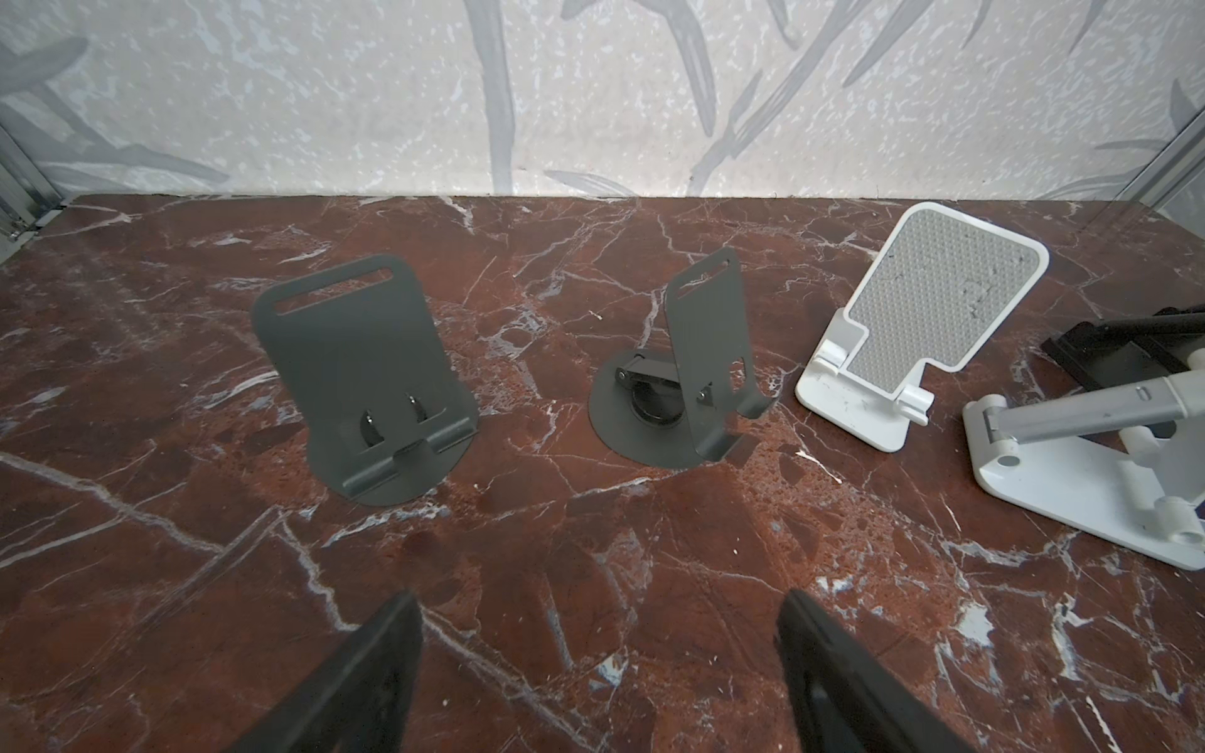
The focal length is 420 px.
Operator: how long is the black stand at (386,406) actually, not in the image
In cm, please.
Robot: 11.0
